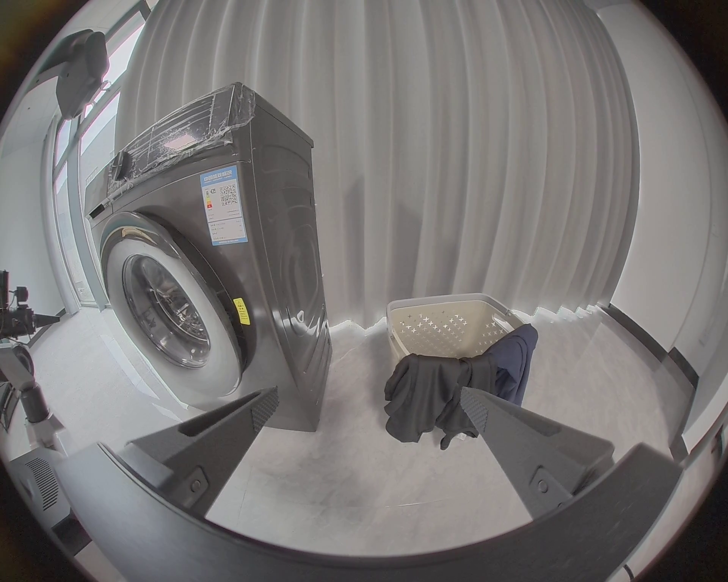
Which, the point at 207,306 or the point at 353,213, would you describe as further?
the point at 353,213

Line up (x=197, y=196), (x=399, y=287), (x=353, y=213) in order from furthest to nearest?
(x=399, y=287), (x=353, y=213), (x=197, y=196)

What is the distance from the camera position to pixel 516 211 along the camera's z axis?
762 mm

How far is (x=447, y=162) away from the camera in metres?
0.694

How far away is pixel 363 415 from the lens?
0.608 meters

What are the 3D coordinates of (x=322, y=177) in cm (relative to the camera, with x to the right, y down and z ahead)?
(-16.5, -43.9, 69.6)

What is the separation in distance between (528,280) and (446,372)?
99.4 cm

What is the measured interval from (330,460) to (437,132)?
1162 millimetres

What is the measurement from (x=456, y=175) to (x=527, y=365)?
727mm

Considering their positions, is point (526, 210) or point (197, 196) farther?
point (526, 210)

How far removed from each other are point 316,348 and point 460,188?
813 mm

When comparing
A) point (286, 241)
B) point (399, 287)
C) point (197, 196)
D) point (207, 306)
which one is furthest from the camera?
point (399, 287)

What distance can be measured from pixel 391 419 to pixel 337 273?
0.650 metres

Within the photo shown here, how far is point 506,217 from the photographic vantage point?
0.746m

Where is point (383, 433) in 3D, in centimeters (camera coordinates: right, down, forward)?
(6.1, 45.4, 54.6)

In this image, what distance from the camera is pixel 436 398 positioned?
0.401 m

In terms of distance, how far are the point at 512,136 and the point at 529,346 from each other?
831 mm

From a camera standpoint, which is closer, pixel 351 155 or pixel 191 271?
pixel 191 271

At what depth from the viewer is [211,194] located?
22.3 cm

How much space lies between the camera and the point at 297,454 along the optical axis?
0.475 m

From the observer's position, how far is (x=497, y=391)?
0.419 meters

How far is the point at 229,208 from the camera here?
235mm

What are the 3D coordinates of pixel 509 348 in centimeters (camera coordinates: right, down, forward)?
(33.9, 13.5, 39.4)
